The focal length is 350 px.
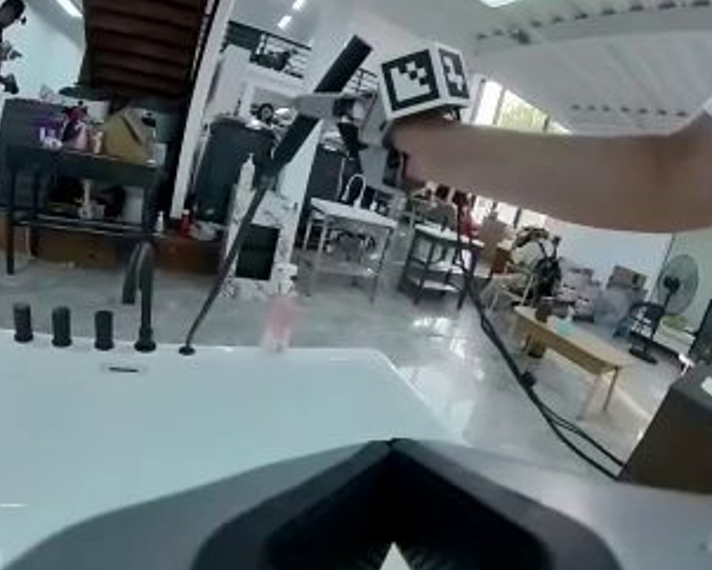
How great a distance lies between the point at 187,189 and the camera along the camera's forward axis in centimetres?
307.5

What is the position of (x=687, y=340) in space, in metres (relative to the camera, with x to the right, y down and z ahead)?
(4.901, 0.879, 4.074)

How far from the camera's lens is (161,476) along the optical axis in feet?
1.823

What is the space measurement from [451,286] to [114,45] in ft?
16.147

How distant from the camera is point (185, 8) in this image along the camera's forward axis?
2957 millimetres

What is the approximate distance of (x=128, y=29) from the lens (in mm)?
2999

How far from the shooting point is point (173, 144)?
129.49 inches

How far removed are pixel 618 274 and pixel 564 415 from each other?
429.9 cm

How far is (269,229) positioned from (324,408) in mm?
2013

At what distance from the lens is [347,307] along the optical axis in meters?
3.188

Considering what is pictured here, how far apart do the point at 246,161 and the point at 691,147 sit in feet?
10.356

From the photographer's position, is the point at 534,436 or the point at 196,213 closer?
the point at 534,436

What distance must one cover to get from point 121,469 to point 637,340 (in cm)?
615.9

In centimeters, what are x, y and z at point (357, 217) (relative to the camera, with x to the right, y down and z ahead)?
(0.9, -61.3, 320.6)

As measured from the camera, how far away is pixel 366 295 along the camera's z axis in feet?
11.937

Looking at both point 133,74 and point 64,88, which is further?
point 133,74

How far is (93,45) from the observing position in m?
3.132

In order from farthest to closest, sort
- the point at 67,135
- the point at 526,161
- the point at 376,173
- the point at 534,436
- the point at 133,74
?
the point at 133,74 > the point at 67,135 > the point at 534,436 > the point at 376,173 > the point at 526,161

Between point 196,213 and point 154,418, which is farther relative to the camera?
point 196,213

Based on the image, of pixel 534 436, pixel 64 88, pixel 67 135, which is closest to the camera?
pixel 534 436

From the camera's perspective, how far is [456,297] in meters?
4.382

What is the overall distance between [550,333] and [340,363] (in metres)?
2.009

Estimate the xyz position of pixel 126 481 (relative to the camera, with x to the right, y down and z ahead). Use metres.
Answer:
(-0.392, 0.336, 0.514)
